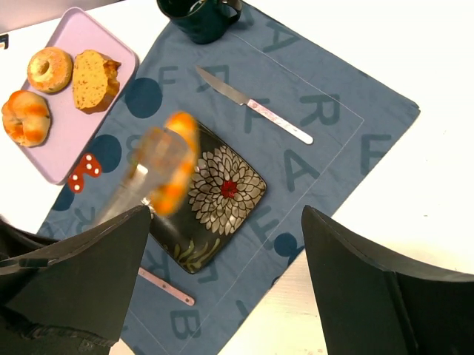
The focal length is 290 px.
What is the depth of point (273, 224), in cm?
42.8
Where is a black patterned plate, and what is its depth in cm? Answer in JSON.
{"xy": [227, 188], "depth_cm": 44.7}
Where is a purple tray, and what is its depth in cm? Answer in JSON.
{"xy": [78, 33], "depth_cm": 56.8}
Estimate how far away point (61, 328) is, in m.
0.07
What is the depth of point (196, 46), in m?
0.48
